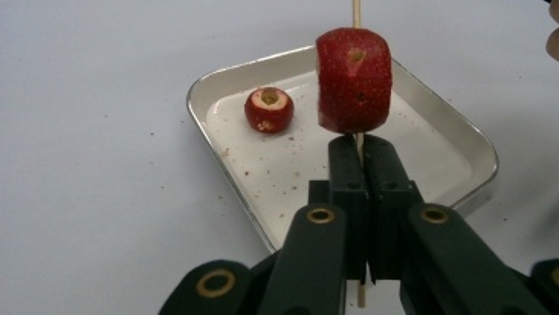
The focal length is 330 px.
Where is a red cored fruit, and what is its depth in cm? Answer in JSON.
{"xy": [268, 103], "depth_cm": 20.0}
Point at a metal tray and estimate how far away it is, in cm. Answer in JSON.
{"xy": [271, 162], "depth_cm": 18.9}
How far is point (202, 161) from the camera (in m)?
0.186
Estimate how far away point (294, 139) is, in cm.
20.3
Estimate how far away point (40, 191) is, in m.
0.160
